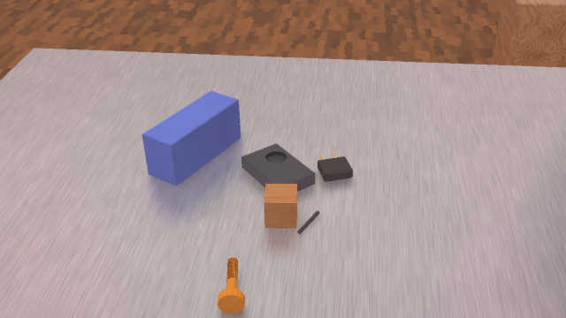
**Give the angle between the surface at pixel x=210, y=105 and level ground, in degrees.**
0 degrees.

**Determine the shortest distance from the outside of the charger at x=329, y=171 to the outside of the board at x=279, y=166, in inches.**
0.5in.

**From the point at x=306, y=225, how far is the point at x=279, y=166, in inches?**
4.5in.

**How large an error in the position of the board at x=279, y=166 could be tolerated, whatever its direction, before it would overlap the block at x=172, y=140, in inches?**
1.8in.

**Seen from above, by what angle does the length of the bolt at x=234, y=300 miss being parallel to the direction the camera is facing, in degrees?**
2 degrees.

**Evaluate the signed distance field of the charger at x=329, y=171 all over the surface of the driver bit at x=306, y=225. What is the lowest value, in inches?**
2.6in.

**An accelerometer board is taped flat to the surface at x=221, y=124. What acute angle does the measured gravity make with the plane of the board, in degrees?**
0 degrees.

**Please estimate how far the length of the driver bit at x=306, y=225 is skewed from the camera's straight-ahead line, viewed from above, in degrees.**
33 degrees.

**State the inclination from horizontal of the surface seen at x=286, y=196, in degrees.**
0 degrees.

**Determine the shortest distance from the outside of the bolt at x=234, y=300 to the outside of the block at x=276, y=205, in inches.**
3.1in.

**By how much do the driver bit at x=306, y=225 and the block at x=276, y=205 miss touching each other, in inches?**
0.2in.

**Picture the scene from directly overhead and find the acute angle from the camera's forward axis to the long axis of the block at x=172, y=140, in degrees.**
34 degrees.

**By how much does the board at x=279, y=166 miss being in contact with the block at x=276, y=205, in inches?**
0.7in.

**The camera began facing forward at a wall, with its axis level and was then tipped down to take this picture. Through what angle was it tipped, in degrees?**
34 degrees.

